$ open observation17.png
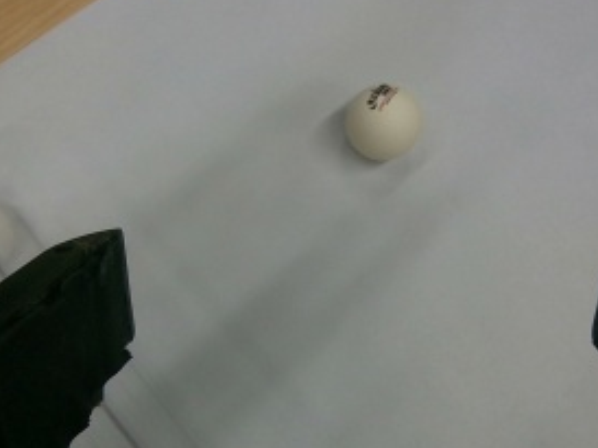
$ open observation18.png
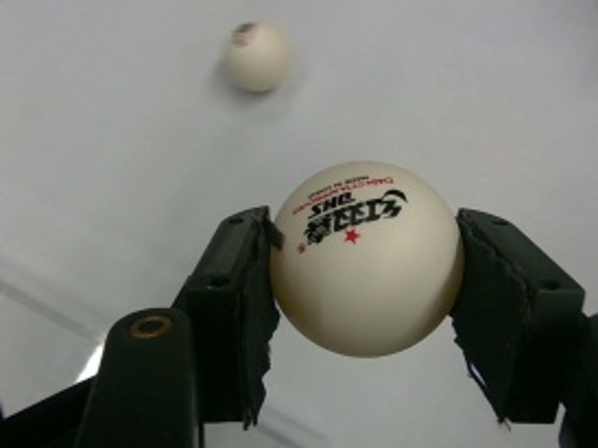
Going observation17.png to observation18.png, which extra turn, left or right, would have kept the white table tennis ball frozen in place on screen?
Left.

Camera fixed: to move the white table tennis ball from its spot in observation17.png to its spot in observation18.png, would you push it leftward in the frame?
Yes.

